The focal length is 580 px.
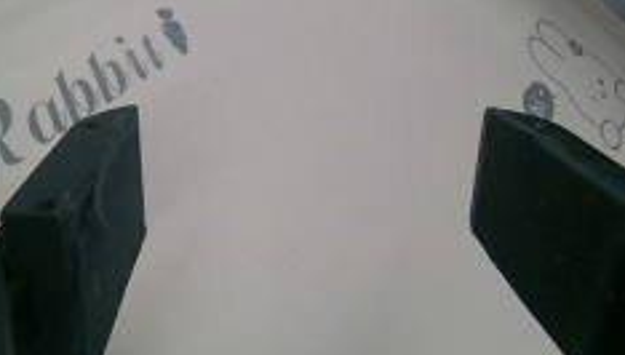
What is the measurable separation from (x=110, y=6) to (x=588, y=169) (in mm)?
162

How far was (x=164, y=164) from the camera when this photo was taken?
0.581ft

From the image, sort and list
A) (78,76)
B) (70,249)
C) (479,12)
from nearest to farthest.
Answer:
1. (70,249)
2. (78,76)
3. (479,12)

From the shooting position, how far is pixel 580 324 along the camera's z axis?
86 mm

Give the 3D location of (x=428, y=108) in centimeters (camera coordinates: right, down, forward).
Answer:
(4.9, -3.0, 25.6)

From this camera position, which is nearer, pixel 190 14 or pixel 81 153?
pixel 81 153

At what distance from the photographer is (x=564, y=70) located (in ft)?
1.086

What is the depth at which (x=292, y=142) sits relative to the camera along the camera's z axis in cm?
20.8

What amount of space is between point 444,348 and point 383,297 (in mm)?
27

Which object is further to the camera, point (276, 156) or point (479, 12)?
point (479, 12)

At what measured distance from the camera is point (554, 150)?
3.66 inches

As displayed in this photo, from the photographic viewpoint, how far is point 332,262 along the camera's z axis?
0.194 m

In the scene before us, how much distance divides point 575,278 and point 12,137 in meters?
0.142

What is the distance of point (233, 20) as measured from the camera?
0.721 ft

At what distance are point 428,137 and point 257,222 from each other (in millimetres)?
95

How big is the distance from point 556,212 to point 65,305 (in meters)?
0.071

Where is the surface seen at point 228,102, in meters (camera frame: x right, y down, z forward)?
(-0.030, -0.026, 0.201)

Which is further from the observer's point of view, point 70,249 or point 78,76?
point 78,76

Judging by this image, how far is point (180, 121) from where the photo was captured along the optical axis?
187 millimetres

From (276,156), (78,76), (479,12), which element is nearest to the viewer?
(78,76)

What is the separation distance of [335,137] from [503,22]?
0.508ft

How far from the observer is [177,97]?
0.624 ft

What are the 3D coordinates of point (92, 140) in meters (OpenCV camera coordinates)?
(-0.035, -0.006, 0.088)
